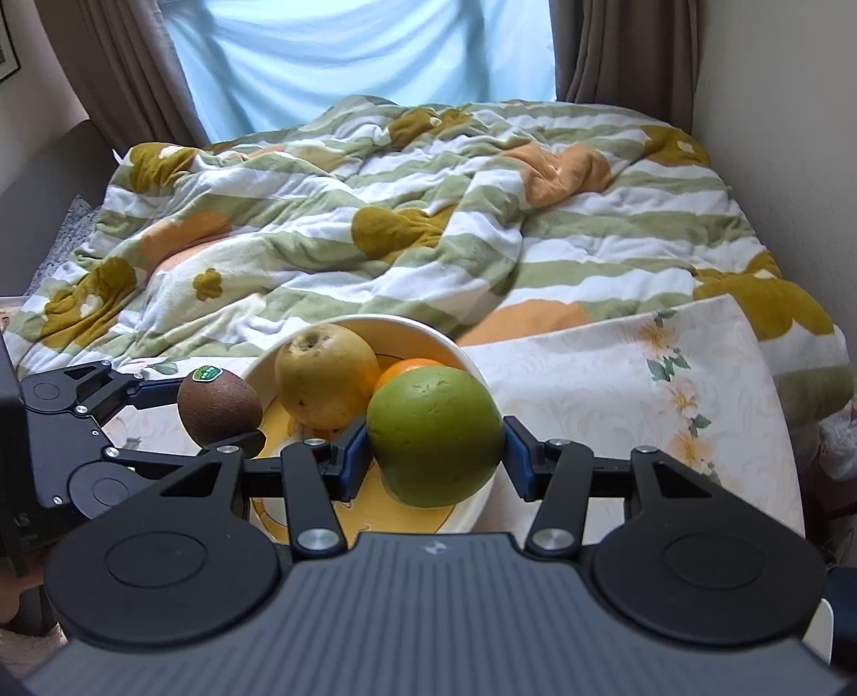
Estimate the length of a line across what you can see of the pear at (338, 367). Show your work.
Actual span: about 7.0 cm
Opposite edges: (284, 409), (369, 345)
Span in pixels = sqrt((369 - 284)^2 + (409 - 345)^2) = 106 px
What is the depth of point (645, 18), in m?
0.778
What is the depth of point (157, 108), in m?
1.015
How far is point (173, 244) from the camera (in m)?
0.747
